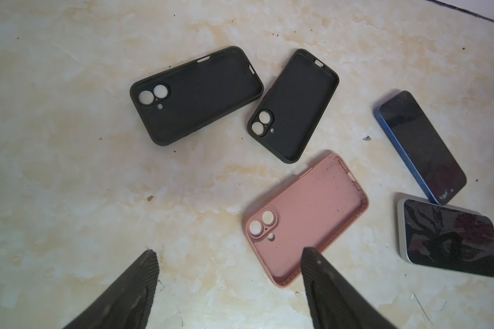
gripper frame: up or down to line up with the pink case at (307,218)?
down

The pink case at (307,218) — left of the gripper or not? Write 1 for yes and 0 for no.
0

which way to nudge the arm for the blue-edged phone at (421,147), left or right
right

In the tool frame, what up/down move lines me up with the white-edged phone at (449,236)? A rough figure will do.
down: 11 cm

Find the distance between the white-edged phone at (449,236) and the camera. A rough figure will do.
about 24 cm

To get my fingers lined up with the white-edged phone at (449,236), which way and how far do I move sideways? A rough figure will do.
right: 28 cm

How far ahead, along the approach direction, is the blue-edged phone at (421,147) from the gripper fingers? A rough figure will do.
about 17 cm

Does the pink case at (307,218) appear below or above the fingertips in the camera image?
above

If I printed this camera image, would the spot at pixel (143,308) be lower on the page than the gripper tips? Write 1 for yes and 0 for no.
1

